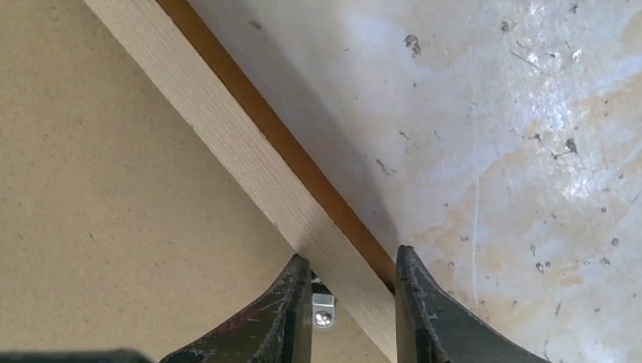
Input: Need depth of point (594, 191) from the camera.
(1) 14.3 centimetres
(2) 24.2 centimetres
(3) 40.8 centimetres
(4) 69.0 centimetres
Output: 1
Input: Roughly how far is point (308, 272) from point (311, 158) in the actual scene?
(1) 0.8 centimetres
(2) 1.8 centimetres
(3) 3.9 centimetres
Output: 3
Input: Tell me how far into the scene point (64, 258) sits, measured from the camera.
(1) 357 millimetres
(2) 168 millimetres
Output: 2
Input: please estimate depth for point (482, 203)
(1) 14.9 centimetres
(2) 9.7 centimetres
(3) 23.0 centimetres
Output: 1
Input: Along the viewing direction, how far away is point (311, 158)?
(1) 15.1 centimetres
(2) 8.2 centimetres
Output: 1
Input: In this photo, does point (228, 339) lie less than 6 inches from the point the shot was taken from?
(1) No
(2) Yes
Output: 2
